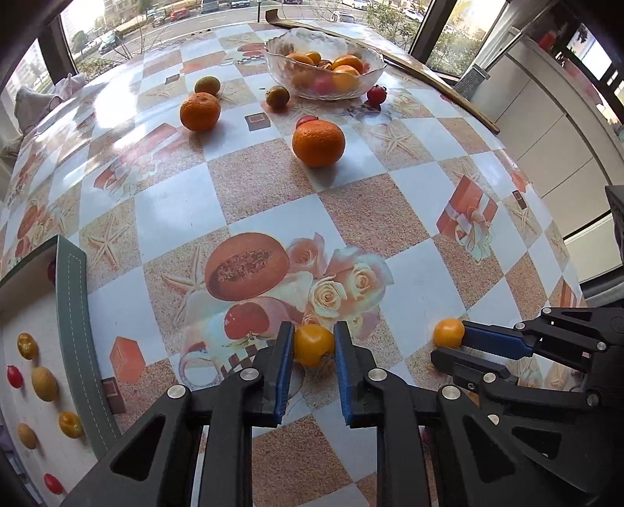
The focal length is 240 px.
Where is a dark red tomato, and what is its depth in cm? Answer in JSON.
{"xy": [243, 319], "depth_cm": 13.2}
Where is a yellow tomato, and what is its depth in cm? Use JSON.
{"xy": [312, 340], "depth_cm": 11.5}
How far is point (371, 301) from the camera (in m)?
0.146
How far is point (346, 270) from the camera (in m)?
0.150
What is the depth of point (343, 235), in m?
0.158
